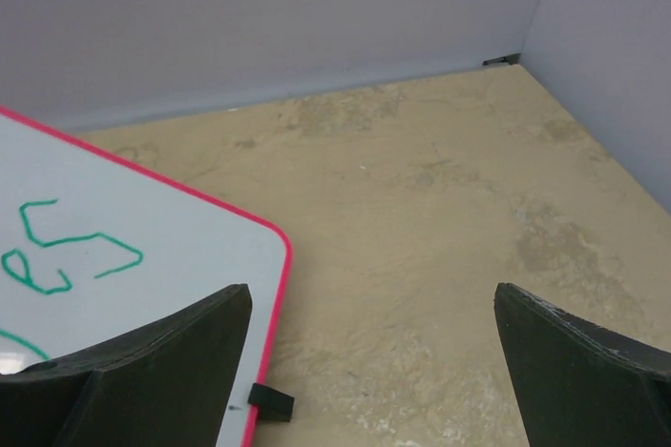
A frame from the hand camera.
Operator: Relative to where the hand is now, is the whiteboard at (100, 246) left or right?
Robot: left
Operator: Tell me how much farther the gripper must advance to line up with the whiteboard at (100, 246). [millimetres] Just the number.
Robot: 84
